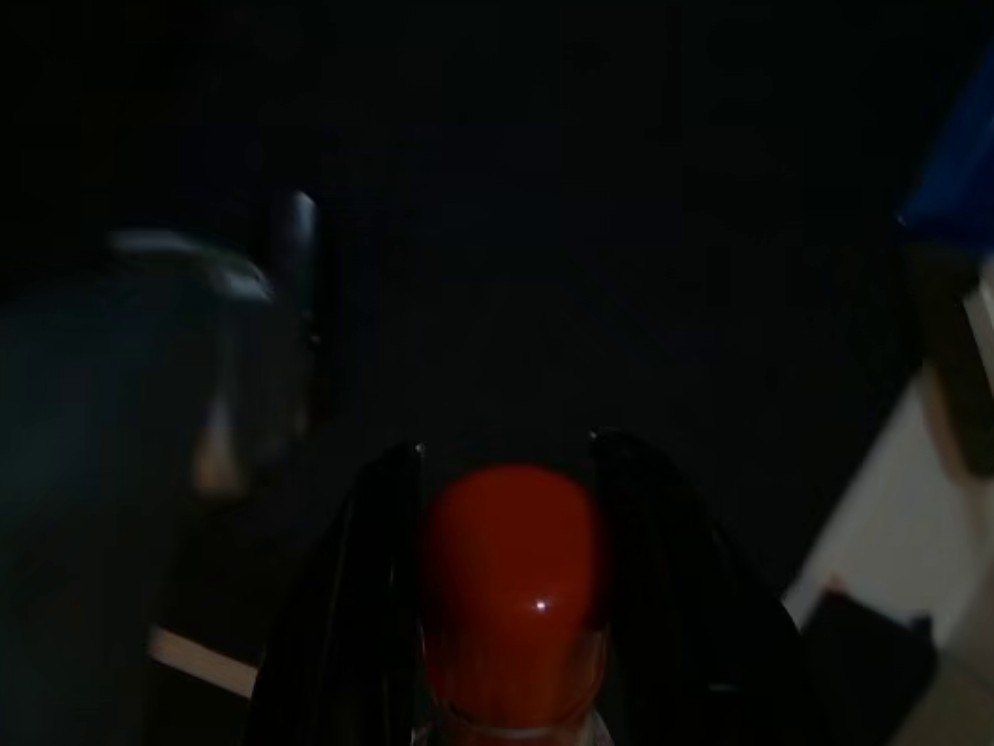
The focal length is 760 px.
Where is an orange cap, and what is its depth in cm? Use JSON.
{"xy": [513, 579], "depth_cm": 8.1}
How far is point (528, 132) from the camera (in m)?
0.59
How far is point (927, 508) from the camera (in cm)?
53.7
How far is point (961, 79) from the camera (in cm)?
56.7
